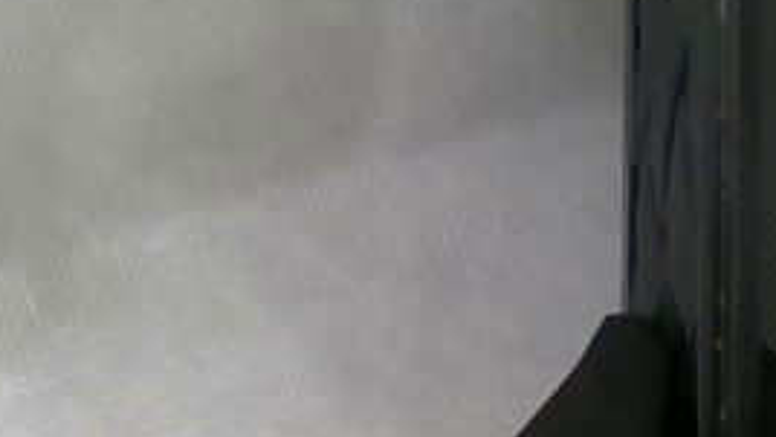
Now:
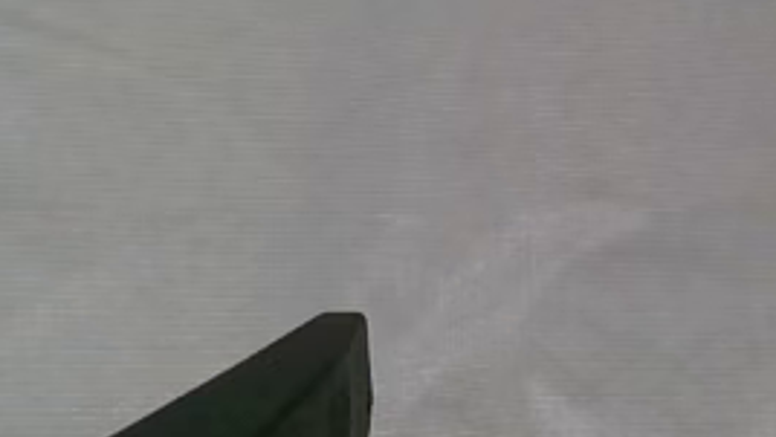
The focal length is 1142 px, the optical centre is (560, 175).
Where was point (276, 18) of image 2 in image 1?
out of view
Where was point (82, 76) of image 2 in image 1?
out of view
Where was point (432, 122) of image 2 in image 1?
out of view
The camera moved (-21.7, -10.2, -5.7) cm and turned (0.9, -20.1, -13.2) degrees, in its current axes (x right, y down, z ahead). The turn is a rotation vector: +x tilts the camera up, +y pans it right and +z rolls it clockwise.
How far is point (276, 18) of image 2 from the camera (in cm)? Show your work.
In image 1: out of view, so can't triangulate
Depth by eye ≈ 21.2 cm
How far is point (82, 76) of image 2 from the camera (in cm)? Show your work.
In image 1: out of view, so can't triangulate
Depth by eye ≈ 21.6 cm
